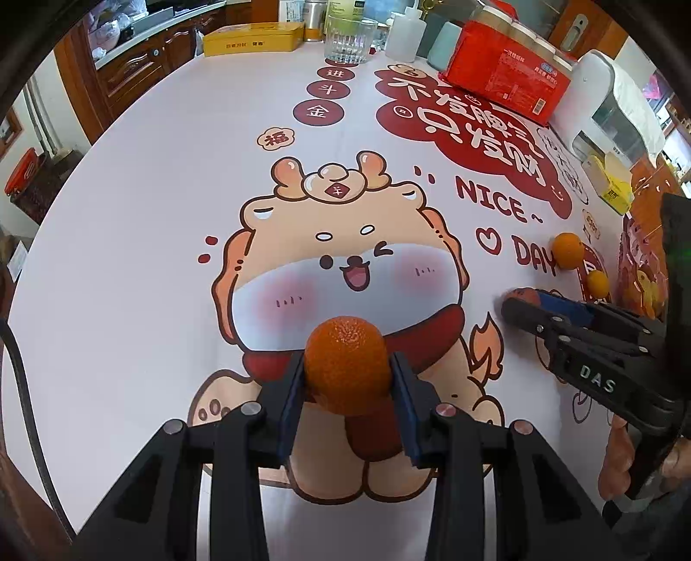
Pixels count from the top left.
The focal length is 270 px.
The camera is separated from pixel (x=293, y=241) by 17.4 centimetres.
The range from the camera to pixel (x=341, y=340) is 10.2 centimetres.
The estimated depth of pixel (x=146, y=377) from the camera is 12.6 centimetres.
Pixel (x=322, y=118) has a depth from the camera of 23.3 centimetres.
